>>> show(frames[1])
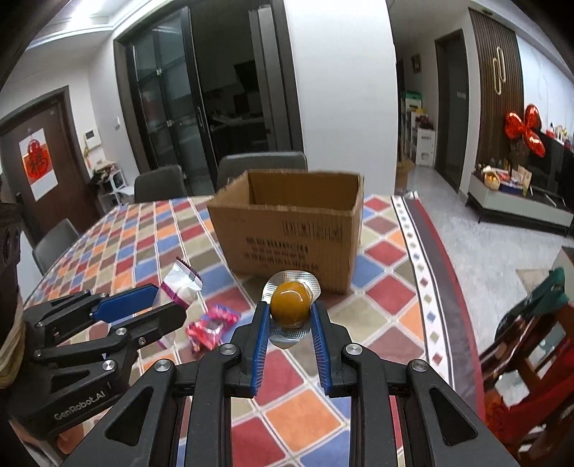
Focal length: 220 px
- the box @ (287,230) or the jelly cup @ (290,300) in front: The jelly cup.
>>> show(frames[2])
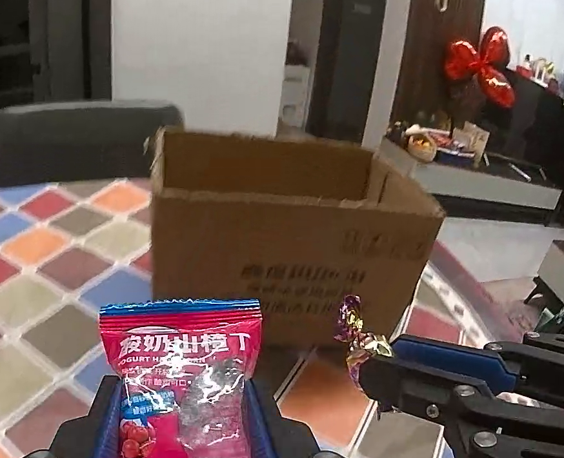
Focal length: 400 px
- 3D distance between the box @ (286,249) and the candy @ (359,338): 13.9 centimeters.
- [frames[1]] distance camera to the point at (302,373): 25.4 centimeters.
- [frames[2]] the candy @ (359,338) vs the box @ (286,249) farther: The box.
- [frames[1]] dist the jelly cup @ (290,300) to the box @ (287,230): 19.9 centimeters.
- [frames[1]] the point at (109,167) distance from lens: 155.8 centimeters.
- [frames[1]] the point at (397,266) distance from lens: 37.9 centimeters.
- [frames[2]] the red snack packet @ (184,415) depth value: 10.1 centimeters.
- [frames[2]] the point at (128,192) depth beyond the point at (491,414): 45.4 centimeters.
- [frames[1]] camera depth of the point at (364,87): 96.0 centimeters.
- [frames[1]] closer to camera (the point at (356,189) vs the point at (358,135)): The point at (356,189).
